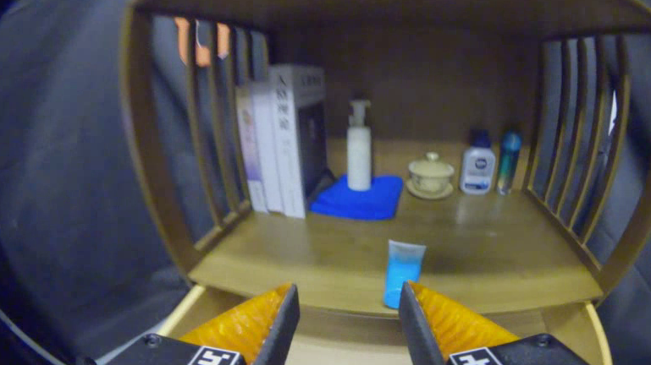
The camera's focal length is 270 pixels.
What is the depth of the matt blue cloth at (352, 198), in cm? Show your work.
Real size ≈ 13.9 cm
Edge pixels: (316, 198), (399, 198)
Apparent size = 399 − 316 = 83 px
Distance = focal length × real size ÷ apparent size = 270 × 13.9 ÷ 83 = 45.2 cm
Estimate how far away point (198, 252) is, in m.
0.308
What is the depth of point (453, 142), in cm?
49.6
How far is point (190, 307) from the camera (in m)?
0.248
